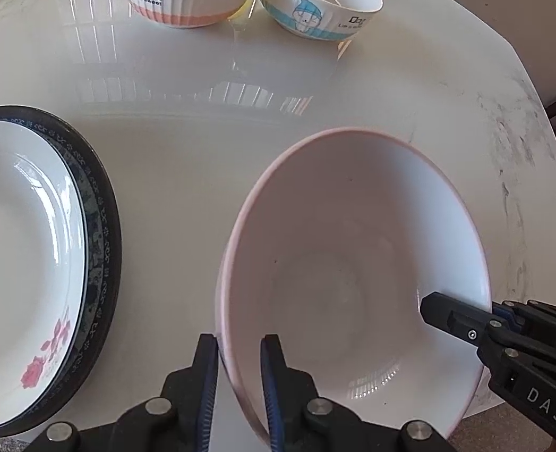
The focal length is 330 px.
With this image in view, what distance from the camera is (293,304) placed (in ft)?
0.591

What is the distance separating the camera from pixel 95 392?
14.2 centimetres

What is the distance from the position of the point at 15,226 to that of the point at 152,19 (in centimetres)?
18.5

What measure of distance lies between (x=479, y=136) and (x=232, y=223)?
324 millimetres

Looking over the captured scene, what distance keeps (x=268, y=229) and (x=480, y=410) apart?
274 millimetres

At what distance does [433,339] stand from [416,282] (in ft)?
0.120

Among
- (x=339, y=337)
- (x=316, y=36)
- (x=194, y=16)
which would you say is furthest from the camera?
(x=316, y=36)

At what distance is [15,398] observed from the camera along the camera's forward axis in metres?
0.102

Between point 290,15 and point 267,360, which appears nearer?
point 267,360

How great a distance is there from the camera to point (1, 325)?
124 mm

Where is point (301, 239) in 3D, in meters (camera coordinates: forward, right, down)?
(0.179, 0.013, 0.007)

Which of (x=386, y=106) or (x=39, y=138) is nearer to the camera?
(x=39, y=138)

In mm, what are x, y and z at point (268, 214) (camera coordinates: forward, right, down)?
(148, -4, -5)

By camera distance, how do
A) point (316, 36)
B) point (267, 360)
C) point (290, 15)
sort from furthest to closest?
point (316, 36) > point (290, 15) > point (267, 360)

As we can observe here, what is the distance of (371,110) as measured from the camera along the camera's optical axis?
0.271 meters

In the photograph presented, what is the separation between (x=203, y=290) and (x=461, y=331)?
14.5 cm

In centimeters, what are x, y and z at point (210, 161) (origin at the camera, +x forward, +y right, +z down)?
(20.6, -4.3, -4.2)

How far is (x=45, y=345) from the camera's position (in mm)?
122

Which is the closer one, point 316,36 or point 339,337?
point 339,337

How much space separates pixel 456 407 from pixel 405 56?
1.157 feet

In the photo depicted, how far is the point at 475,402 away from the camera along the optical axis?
0.751 ft

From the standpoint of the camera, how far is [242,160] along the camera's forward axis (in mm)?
213

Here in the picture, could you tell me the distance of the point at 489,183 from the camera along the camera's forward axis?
12.22 inches
